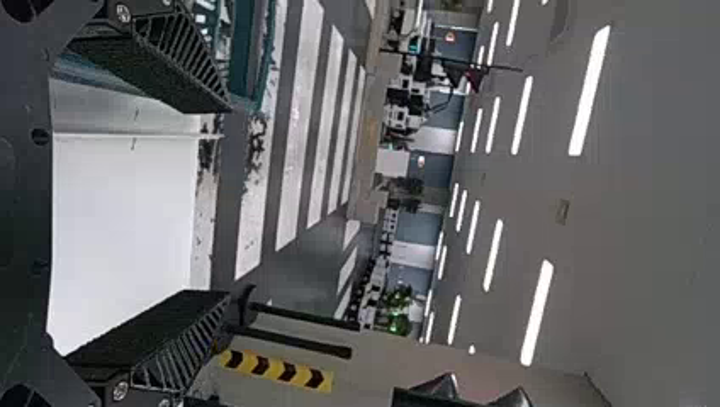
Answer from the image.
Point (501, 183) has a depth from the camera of 6.64 meters.
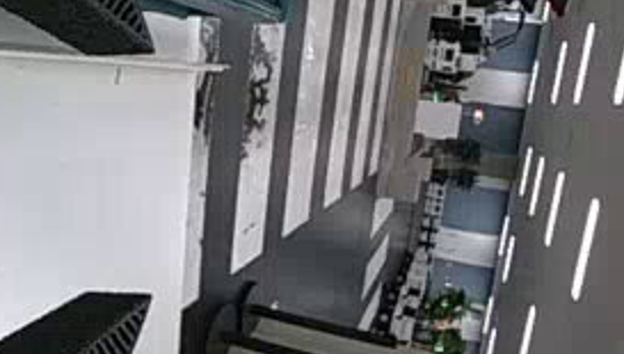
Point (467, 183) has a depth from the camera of 13.18 meters.
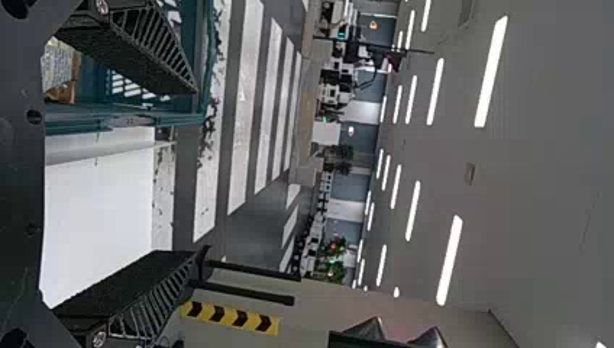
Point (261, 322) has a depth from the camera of 2.43 meters.
